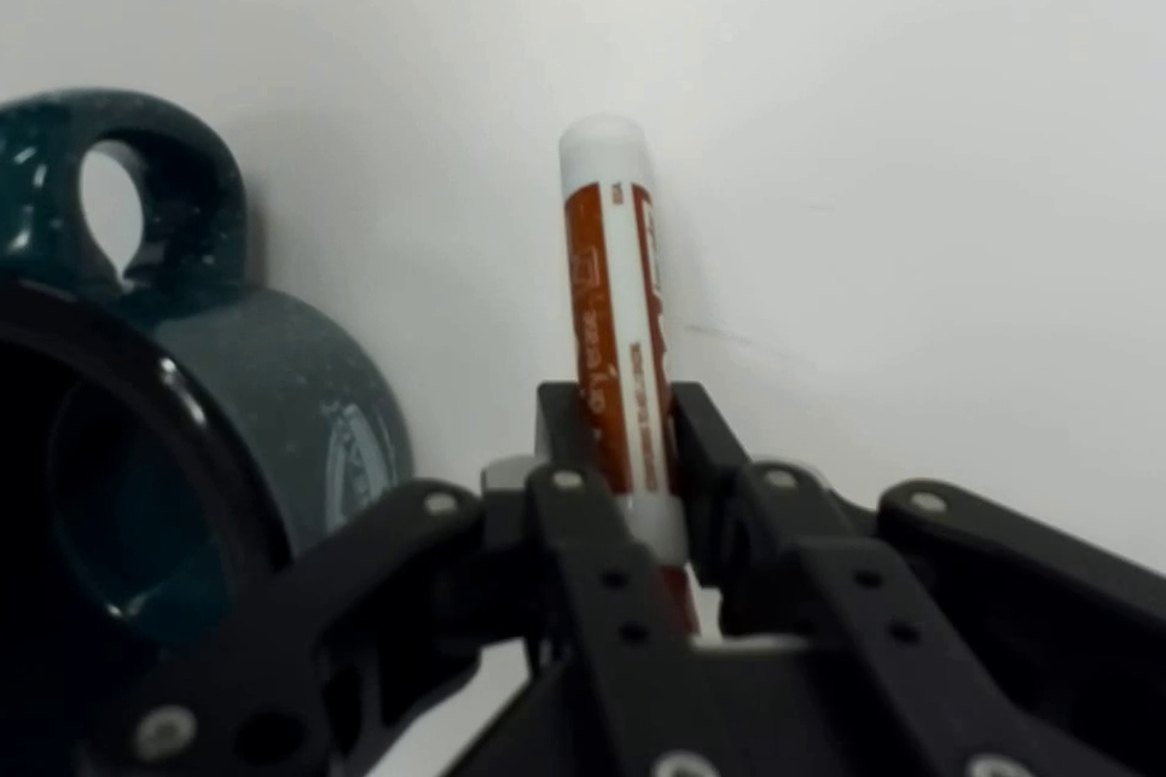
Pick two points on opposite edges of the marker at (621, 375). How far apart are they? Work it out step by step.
True span ≈ 1.6 cm
Edges: (578, 380), (665, 371)
Span in pixels = √((665 − 578)² + (380 − 371)²) = 87 px
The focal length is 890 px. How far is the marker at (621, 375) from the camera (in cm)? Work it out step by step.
Depth = focal length × true span ÷ span in pixels = 890 × 1.6 ÷ 87 = 16.4 cm
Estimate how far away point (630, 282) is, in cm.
16.7
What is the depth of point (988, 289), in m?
0.185
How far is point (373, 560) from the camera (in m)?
0.107
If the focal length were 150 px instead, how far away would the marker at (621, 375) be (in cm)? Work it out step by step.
Depth = focal length × true span ÷ span in pixels = 150 × 1.6 ÷ 87 = 2.8 cm
